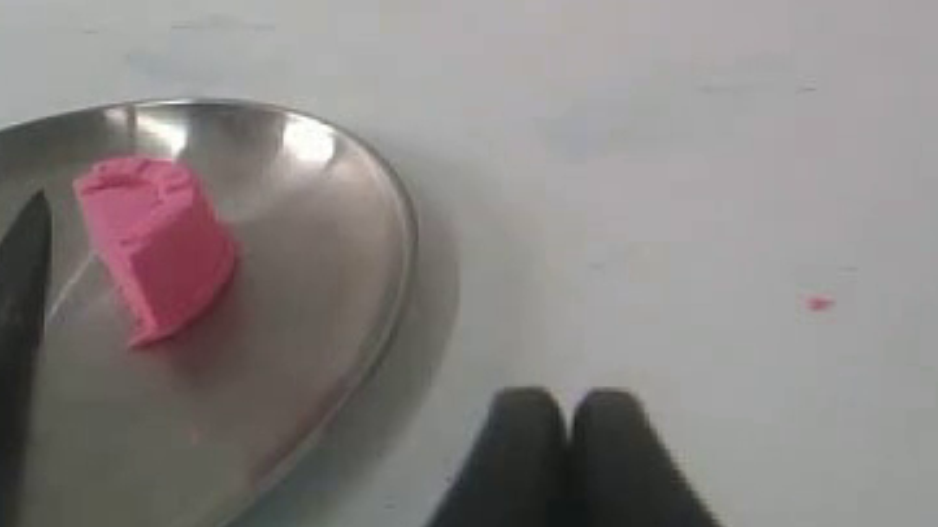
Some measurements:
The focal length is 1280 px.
Question: Moving the pink dough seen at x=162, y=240 toward the plate seen at x=149, y=445: up or down, as seen in the picture?
Answer: down

Question: Does the pink dough span more than 8cm in width?
Answer: No

